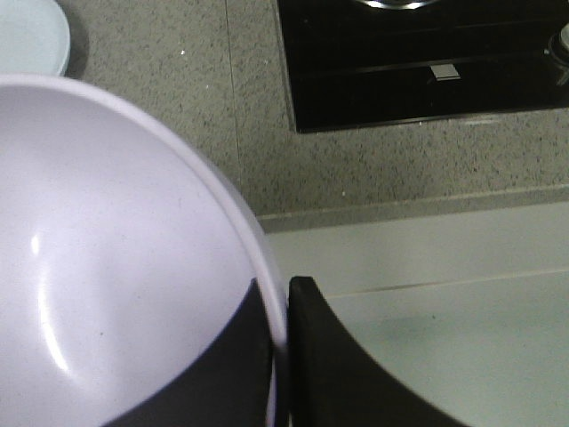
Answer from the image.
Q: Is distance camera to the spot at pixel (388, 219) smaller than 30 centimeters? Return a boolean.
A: False
